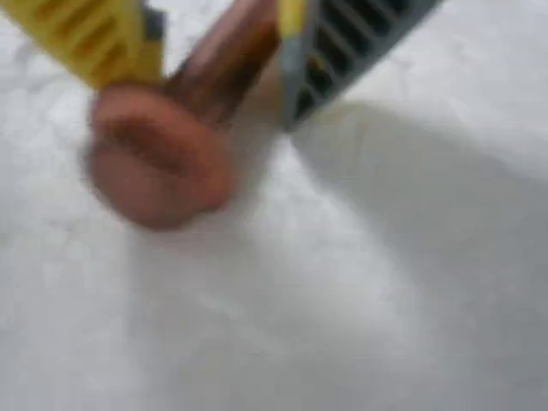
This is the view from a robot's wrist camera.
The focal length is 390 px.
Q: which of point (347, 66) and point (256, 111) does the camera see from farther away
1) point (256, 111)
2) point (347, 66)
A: 1
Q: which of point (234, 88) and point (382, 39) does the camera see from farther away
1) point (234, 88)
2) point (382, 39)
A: 1
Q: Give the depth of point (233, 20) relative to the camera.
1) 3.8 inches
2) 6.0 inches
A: 1
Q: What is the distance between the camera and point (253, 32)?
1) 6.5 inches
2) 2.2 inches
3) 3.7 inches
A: 3
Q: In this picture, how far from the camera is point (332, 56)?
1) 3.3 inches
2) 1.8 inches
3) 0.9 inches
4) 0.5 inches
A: 1
